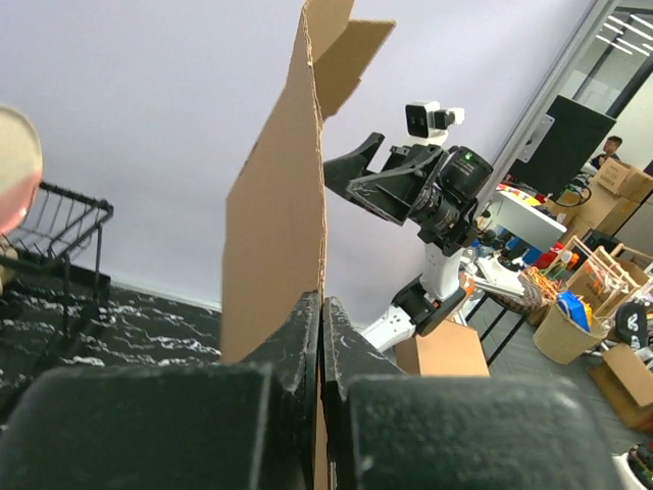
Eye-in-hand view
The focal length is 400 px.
**Guess how far the spot at pixel <622, 184> is from the lens.**
4171 mm.

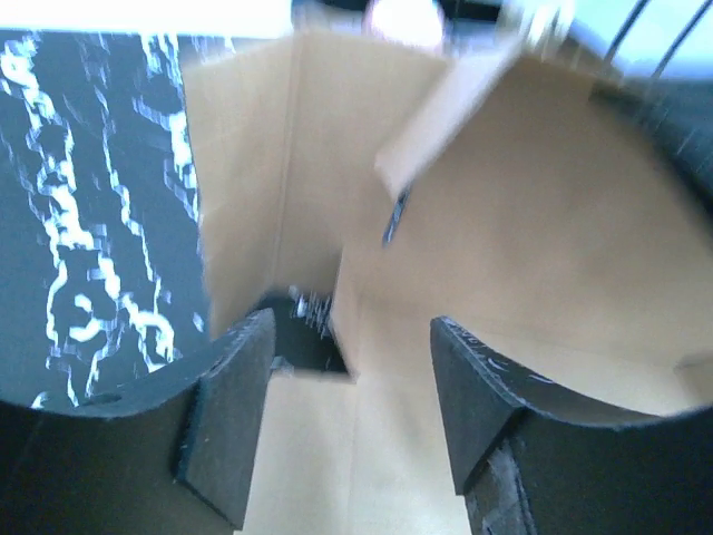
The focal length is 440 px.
**Guess how far the spot at pixel <72, 304> is from the lens.**
262 mm.

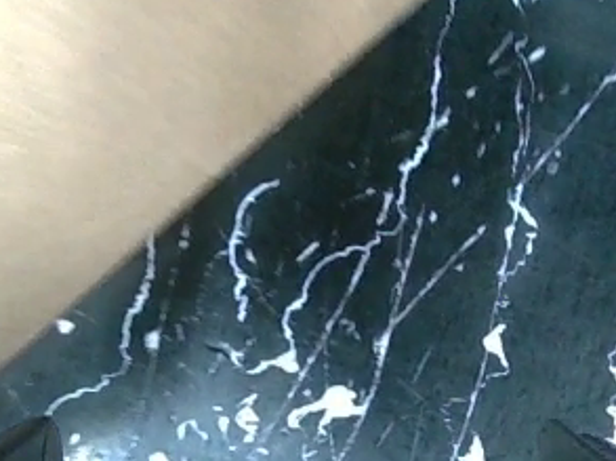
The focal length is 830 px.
**Guess how far the spot at pixel <467, 451> is from the lens.**
225 mm.

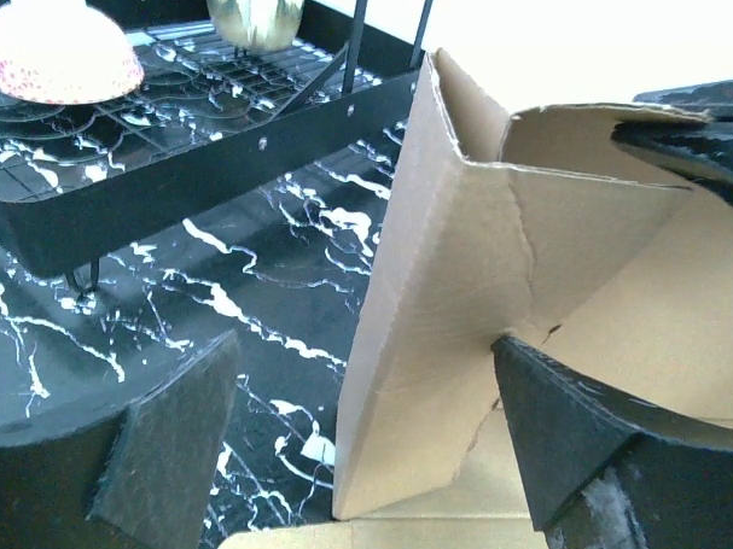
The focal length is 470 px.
**Guess how far the spot at pixel <129, 361> is from the lens.**
249 mm.

